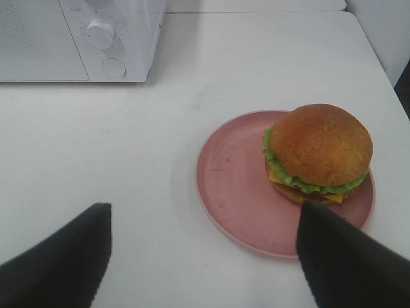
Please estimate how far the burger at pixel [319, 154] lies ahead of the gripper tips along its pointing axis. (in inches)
7.6 in
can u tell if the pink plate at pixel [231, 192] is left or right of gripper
right
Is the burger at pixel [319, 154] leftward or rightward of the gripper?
right
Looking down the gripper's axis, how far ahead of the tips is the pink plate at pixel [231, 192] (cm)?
24.6 cm
